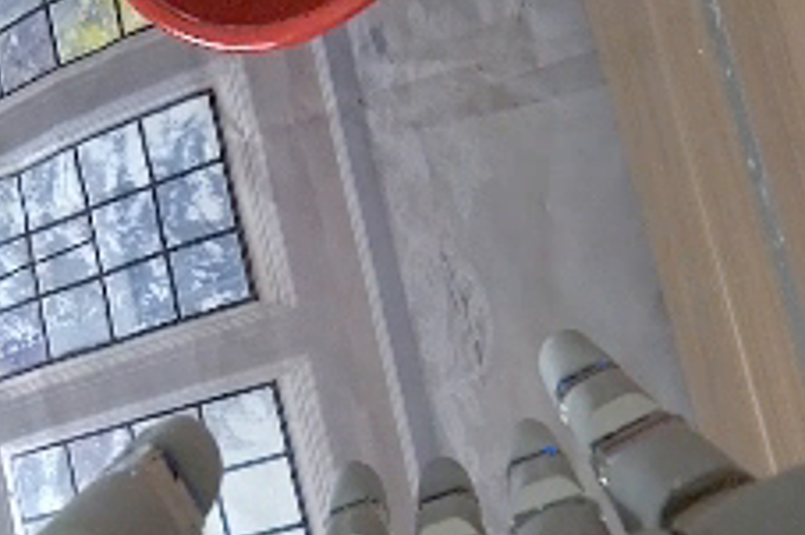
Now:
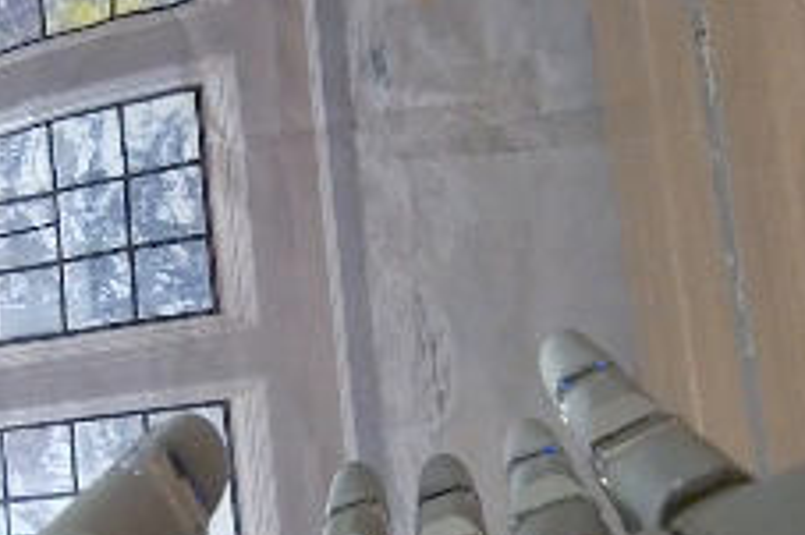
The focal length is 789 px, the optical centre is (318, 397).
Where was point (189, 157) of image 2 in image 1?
[210, 157]
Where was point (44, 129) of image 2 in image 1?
[70, 152]
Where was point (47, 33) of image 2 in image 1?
[62, 62]
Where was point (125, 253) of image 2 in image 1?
[162, 257]
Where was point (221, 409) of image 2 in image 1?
[271, 389]
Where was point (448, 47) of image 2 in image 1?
[444, 17]
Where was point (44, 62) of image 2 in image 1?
[61, 89]
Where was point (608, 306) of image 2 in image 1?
[626, 239]
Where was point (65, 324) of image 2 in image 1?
[113, 333]
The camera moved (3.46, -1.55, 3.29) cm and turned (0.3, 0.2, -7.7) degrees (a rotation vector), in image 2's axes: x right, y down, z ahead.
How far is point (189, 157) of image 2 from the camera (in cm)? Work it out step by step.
In image 1: (210, 157)
Lens distortion: small, but non-square pixels can throw off triangulation
Estimated depth ≈ 61.3 cm
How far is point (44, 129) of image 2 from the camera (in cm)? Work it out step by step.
In image 1: (70, 152)
Lens distortion: small, but non-square pixels can throw off triangulation
Estimated depth ≈ 65.0 cm
